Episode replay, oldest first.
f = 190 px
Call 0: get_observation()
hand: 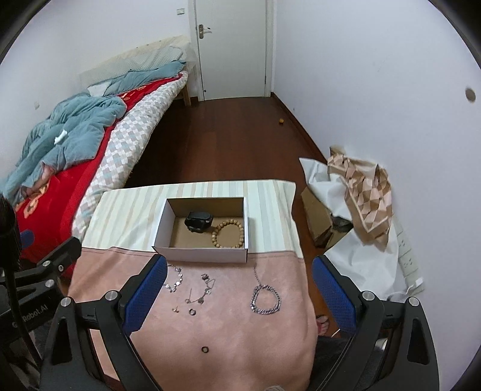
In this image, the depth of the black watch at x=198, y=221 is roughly 0.390 metres.
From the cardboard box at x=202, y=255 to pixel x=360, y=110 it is 0.930 metres.
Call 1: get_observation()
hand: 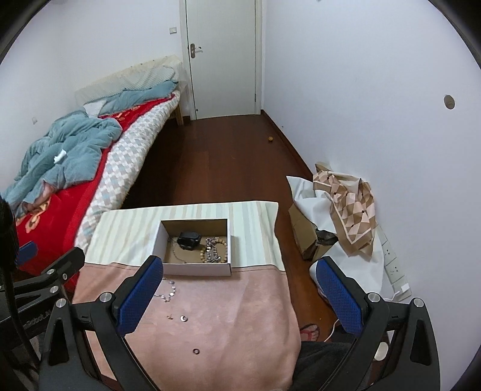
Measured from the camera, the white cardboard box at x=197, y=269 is 0.378 metres away.
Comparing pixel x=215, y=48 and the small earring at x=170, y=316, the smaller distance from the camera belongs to the small earring at x=170, y=316.
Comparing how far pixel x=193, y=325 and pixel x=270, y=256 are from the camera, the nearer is pixel x=193, y=325.
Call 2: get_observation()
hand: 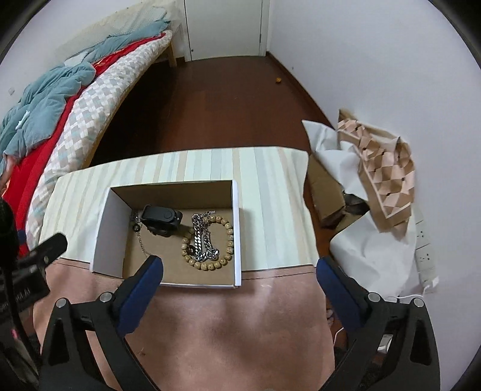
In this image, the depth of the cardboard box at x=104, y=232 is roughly 0.191 metres.
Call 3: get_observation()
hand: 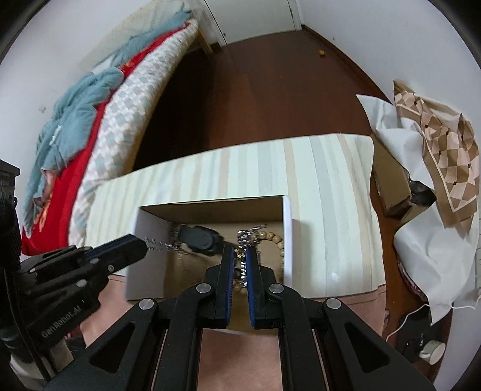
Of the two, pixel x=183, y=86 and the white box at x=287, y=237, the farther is pixel x=183, y=86.
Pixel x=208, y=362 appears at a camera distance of 0.176 metres.
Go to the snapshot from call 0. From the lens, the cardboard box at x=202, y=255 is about 0.336 metres away.
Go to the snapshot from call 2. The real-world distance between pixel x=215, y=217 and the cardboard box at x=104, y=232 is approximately 0.157 metres.
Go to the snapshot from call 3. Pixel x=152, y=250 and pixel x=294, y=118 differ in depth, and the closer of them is pixel x=152, y=250.
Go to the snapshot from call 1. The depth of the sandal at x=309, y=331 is 0.614 metres.
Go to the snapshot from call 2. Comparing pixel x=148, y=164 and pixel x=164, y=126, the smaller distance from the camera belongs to pixel x=148, y=164.
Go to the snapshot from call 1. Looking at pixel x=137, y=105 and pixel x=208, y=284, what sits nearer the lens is pixel x=208, y=284.
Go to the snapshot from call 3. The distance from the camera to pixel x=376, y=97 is 0.683 metres.
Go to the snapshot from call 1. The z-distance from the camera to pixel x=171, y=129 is 2.056 metres.
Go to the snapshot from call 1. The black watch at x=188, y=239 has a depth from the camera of 0.429 metres.
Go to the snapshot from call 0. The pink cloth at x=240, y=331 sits 0.281 metres from the camera.
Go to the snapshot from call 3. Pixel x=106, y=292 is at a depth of 0.262 metres.
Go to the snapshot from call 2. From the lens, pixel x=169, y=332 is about 0.191 metres away.
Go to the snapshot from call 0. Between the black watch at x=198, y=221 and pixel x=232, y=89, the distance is 2.184 metres.
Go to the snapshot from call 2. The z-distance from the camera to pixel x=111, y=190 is 0.211 metres.
